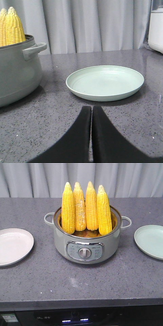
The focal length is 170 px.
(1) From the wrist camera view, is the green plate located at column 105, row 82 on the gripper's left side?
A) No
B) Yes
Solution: A
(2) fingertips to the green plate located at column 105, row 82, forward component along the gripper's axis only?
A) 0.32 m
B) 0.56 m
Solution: A
